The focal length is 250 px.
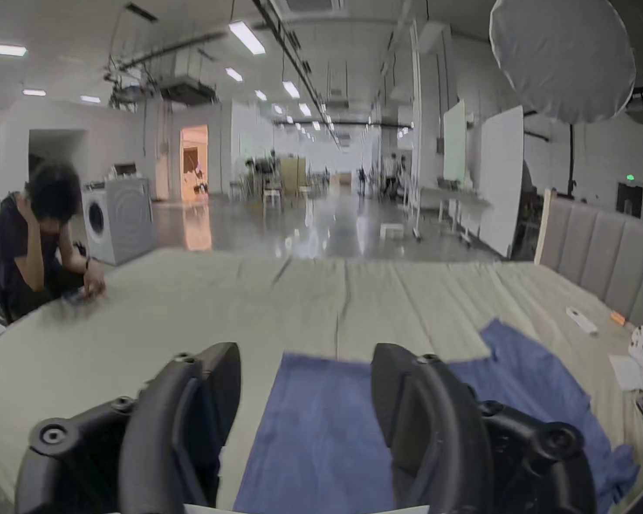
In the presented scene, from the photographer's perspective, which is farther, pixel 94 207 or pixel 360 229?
pixel 360 229

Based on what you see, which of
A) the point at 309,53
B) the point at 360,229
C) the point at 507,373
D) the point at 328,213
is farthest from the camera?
the point at 309,53

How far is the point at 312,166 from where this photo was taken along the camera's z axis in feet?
23.29

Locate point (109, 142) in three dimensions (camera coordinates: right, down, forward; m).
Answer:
(-5.656, -2.967, 4.524)

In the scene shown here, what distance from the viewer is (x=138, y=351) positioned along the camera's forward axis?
420mm

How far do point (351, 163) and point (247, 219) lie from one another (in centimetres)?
395.6

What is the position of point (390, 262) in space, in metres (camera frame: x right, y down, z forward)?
(0.290, 0.027, 1.024)

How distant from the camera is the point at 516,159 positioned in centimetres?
210.5

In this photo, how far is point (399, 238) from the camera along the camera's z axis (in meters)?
3.35

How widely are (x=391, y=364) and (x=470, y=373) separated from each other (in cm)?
46.8

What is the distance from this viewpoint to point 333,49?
533.1 cm

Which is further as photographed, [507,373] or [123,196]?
[123,196]

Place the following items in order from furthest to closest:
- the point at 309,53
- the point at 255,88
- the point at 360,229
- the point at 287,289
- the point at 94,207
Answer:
the point at 255,88 → the point at 309,53 → the point at 360,229 → the point at 94,207 → the point at 287,289

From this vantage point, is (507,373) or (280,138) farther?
(280,138)

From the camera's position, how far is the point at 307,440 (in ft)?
0.99

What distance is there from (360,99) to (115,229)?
24.208 feet

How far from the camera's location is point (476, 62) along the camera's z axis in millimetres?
4344

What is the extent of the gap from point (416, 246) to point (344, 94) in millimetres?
6130

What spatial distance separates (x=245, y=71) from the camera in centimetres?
567.5

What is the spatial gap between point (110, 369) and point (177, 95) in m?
7.37

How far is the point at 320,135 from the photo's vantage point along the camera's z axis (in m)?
6.74

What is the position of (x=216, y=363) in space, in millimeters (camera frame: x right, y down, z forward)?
(-40, 42, 86)

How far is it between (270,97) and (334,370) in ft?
27.19
